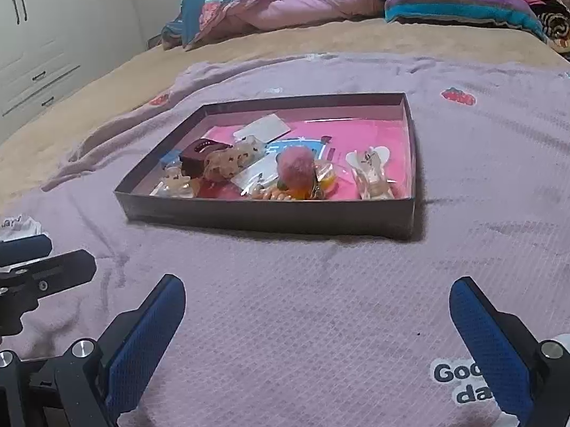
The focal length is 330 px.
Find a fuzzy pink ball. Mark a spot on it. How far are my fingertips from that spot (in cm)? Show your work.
Where the fingertips would meet: at (320, 279), depth ≈ 12.9 cm
Fuzzy pink ball: at (297, 159), depth ≈ 28.1 cm
Forward = object depth - fingertip depth = 28.1 - 12.9 = 15.2 cm
Right of the fingertips ≈ -1.8 cm
Down from the fingertips ≈ -6.2 cm
Straight-line distance = √(forward² + right² + down²) = √(15.2² + (-1.8)² + (-6.2)²) = 16.5 cm
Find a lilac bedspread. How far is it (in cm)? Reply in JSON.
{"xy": [297, 403], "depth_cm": 16.0}
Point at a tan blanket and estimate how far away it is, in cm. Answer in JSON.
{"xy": [353, 37], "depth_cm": 93.4}
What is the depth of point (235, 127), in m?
0.475
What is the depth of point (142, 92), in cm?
80.6
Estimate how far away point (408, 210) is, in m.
0.241
